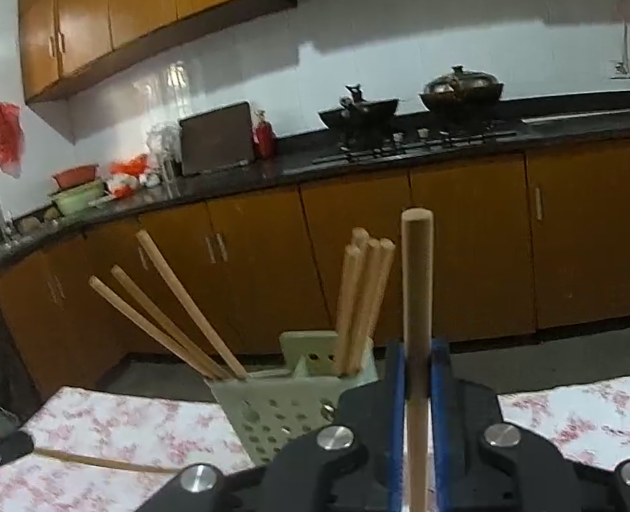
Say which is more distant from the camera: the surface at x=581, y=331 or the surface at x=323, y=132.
surface at x=323, y=132
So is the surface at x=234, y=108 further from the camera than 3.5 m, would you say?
No.
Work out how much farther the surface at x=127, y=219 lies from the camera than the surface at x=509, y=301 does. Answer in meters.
0.36
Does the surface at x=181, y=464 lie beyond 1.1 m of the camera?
No.
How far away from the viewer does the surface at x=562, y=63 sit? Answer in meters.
1.56
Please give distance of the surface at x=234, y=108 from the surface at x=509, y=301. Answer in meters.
1.53
